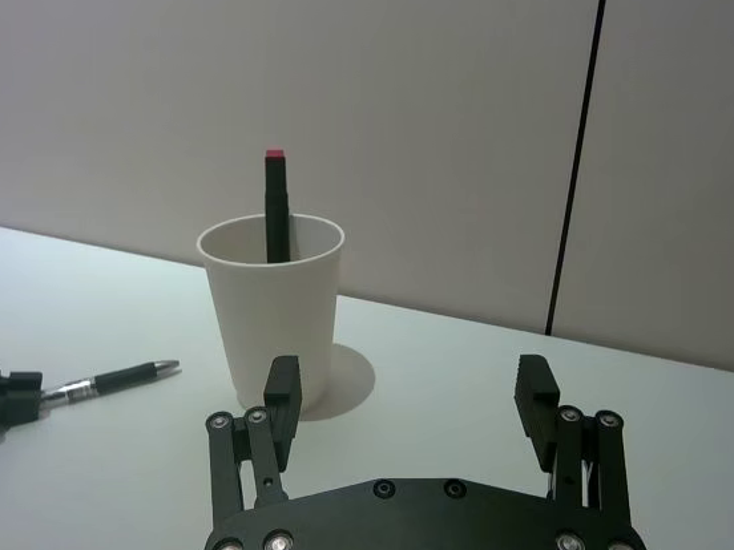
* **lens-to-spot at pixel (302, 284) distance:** 29.0 cm
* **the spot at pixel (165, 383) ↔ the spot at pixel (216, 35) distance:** 29.1 cm
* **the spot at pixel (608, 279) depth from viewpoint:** 39.8 cm
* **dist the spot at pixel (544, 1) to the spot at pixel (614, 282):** 20.9 cm
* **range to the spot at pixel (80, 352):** 40.2 cm
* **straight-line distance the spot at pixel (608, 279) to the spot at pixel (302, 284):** 24.6 cm
